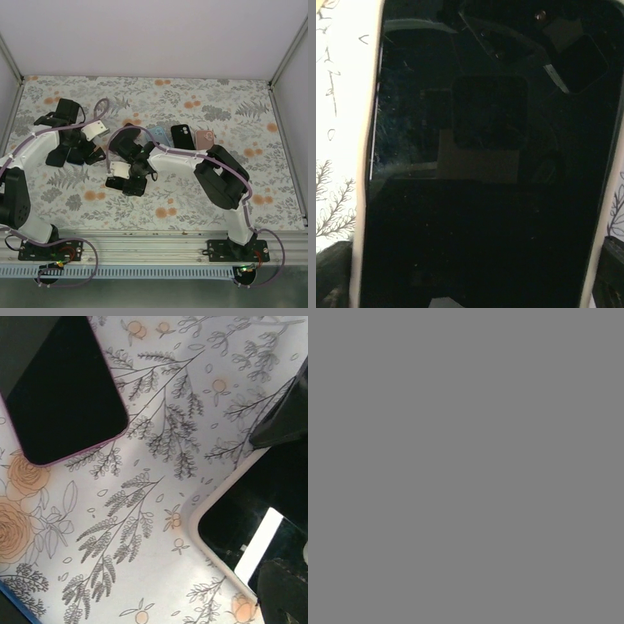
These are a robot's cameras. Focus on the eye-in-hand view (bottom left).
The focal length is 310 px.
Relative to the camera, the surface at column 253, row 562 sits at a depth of 7.9in.
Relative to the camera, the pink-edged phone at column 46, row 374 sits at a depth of 7.4in.
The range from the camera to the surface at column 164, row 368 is 8.3in.
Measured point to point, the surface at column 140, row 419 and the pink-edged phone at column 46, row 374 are 2.6in apart.
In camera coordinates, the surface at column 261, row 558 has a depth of 8.0in.
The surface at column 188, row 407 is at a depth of 8.3in.
